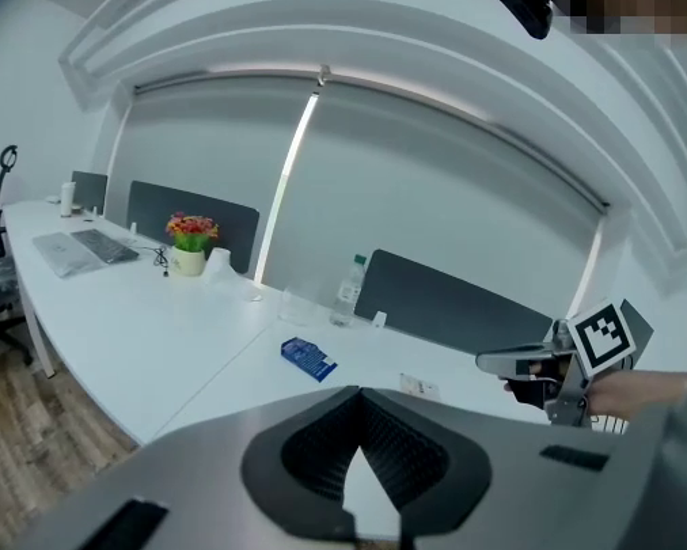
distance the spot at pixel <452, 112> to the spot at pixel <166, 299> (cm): 127.2
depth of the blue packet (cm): 40.3
